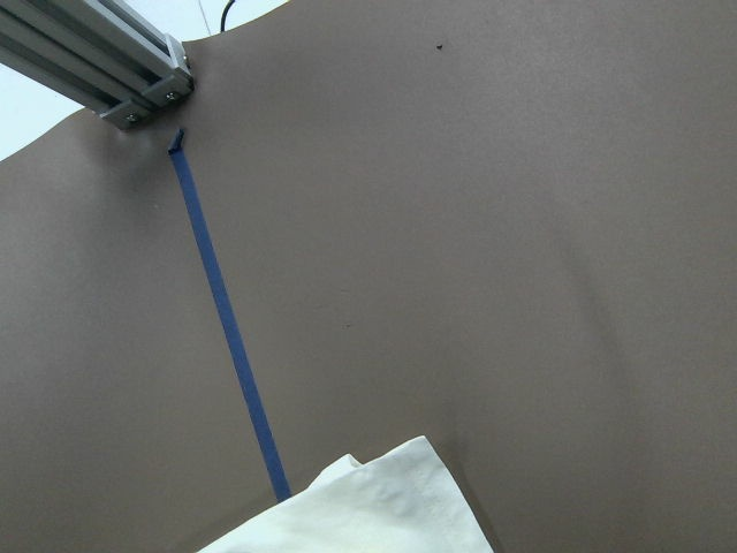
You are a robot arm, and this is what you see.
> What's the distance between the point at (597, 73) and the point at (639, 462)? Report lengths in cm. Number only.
21.1
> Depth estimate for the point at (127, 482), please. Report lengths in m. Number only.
0.350
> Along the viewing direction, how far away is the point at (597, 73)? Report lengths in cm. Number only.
29.7
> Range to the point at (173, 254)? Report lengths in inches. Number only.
14.1
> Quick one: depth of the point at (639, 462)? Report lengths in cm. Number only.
27.3
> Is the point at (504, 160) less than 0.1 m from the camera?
No.
